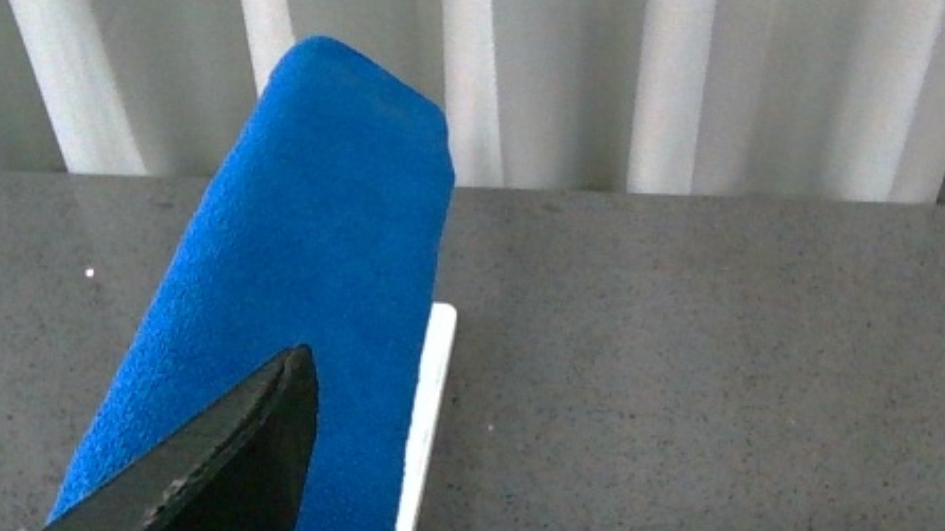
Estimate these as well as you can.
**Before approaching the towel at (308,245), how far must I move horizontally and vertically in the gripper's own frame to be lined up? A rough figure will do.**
4 inches to the left, 4 inches down.

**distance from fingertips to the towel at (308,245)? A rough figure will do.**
10 inches.

